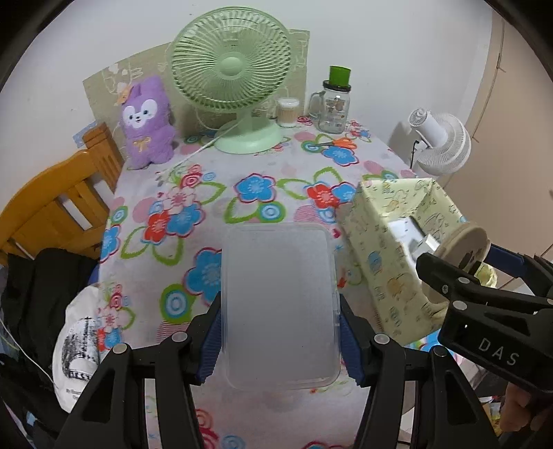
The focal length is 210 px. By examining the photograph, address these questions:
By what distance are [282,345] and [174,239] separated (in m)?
0.292

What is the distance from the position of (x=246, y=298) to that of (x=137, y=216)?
0.370 m

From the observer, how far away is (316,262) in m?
0.104

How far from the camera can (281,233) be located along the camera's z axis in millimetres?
109

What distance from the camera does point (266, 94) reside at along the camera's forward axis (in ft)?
1.101

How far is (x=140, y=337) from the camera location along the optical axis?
0.229 metres

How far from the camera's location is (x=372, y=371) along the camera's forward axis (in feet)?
0.201

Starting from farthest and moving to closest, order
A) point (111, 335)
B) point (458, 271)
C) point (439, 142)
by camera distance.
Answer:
point (439, 142)
point (111, 335)
point (458, 271)

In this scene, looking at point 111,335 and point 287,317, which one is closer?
point 287,317

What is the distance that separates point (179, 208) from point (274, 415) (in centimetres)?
36.1

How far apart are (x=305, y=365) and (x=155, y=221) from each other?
1.183ft

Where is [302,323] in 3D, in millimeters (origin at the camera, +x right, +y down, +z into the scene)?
(11, 38, 94)

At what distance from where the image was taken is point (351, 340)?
0.255 ft

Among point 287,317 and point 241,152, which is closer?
point 287,317

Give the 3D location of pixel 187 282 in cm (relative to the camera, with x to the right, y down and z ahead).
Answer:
(-13.1, 5.8, 28.0)

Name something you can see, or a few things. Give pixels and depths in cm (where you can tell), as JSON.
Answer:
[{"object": "green desk fan", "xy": [235, 79], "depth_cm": 27.2}, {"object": "round case", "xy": [463, 245]}, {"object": "frosted clear plastic box", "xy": [279, 304]}, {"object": "cotton swab jar", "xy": [288, 112], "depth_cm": 49.2}, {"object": "white fan", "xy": [442, 145], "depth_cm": 57.9}, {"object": "bin", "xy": [380, 249], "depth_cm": 22.5}]

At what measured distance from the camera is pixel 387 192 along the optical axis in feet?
0.885

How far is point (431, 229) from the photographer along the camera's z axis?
286mm
